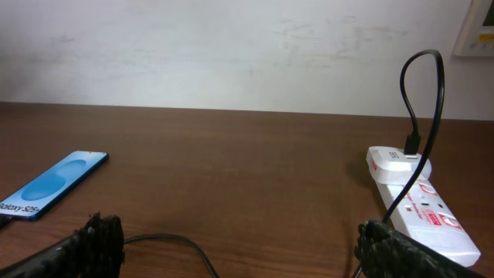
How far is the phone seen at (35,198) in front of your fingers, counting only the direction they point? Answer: 21.2cm in the pointing direction.
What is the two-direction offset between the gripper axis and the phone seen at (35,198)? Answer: It's 30.0cm left and 15.3cm down.
